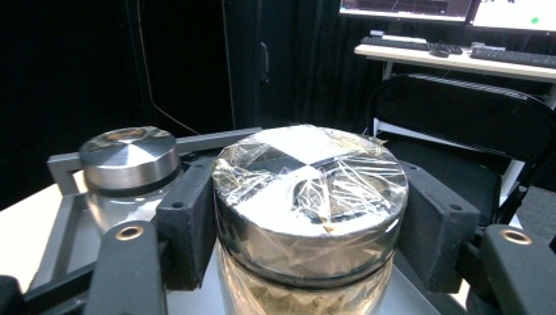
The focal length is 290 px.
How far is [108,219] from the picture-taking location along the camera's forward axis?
0.532 feet

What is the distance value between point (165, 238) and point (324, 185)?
0.044m

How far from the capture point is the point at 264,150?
95mm

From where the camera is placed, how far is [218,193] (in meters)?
0.077

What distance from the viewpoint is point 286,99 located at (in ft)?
7.449

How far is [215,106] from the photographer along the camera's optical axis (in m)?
1.284

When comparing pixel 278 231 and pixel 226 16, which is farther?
pixel 226 16

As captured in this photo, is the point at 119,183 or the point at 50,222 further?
the point at 50,222

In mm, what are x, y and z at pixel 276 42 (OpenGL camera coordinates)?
(-11, 734, -1821)

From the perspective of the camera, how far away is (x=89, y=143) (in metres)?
0.166

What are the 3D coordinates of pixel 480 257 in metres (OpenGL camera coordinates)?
(0.046, -0.023, -0.064)

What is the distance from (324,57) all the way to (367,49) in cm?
74.3

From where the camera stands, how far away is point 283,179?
0.082 metres

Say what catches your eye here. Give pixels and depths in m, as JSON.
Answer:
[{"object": "foil-lidded jar", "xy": [308, 197], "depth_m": 0.075}]

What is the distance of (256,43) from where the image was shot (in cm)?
114.8

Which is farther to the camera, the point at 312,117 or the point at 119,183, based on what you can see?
the point at 312,117

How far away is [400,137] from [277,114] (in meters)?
1.031

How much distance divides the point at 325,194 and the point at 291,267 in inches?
0.80
